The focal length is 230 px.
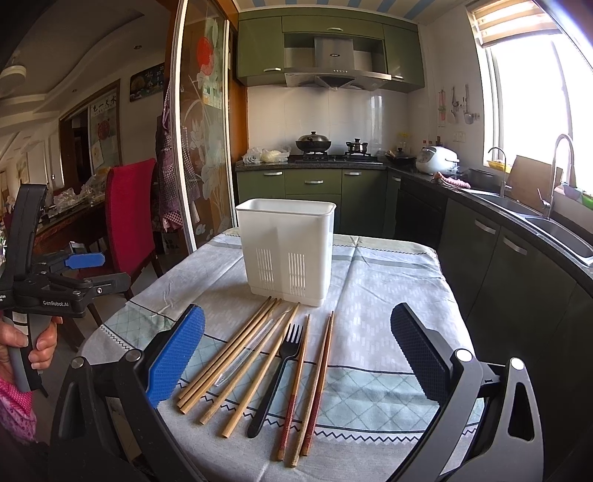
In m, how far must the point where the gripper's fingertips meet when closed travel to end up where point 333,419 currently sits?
0.164

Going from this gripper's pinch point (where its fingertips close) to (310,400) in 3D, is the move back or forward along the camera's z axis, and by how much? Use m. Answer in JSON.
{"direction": "forward", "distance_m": 0.079}

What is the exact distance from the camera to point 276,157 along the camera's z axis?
1949 mm

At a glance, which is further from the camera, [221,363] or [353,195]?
[353,195]

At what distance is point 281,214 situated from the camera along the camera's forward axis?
0.305 m

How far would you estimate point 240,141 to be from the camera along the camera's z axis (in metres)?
1.937

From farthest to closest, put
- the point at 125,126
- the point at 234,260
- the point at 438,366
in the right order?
1. the point at 125,126
2. the point at 234,260
3. the point at 438,366

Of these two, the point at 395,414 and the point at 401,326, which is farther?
the point at 395,414

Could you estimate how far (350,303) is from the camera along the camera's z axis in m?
0.359

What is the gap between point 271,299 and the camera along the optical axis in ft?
1.254

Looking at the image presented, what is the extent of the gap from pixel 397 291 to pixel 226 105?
5.728ft

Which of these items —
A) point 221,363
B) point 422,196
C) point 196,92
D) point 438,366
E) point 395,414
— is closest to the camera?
point 438,366

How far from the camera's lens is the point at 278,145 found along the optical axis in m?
2.188

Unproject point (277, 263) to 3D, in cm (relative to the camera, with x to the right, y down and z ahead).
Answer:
(-2.6, 2.8, 34.6)

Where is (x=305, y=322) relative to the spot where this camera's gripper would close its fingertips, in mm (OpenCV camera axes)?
(16, 81, 202)

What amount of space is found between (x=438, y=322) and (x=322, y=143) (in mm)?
1853

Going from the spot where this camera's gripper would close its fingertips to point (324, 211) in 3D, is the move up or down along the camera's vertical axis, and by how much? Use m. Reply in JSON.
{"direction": "up", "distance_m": 0.086}

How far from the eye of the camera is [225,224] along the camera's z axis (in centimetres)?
165.3

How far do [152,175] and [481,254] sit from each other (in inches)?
70.70

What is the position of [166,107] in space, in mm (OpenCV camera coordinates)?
(-763, -821, 1024)

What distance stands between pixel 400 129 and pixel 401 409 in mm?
2583

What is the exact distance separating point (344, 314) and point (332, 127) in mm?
2220

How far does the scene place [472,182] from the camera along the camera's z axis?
108.9 cm

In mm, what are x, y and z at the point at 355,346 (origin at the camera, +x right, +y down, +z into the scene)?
(82, 137, 279)

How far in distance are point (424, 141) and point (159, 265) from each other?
8.160 ft

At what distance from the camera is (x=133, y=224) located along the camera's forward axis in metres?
1.012
